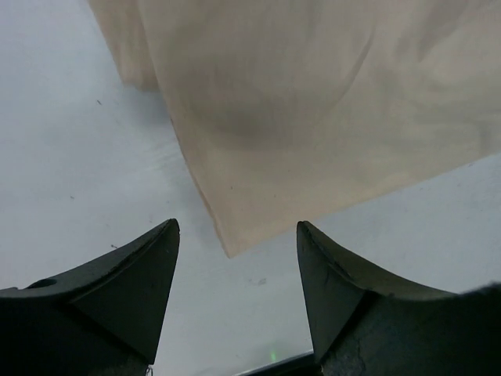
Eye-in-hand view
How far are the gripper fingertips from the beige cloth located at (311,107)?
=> about 11.5 cm
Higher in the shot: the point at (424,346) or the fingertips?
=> the fingertips
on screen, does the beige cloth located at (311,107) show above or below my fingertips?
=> above
